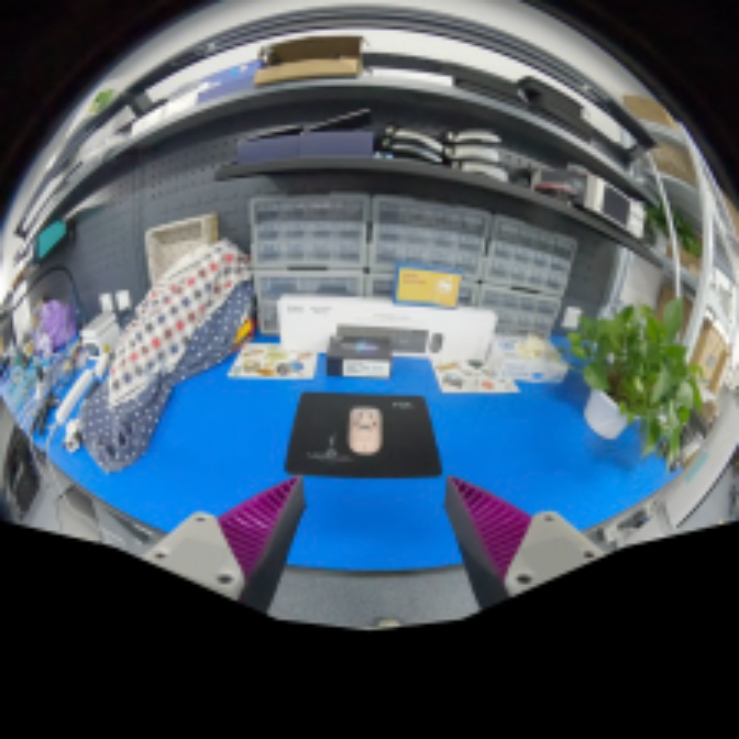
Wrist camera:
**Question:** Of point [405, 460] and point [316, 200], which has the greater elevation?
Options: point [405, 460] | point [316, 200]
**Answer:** point [316, 200]

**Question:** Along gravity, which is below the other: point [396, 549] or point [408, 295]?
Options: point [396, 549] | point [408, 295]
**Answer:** point [396, 549]

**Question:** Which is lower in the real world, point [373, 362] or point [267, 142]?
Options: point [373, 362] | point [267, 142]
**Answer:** point [373, 362]

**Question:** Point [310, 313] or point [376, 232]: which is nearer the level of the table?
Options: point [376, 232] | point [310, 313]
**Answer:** point [310, 313]

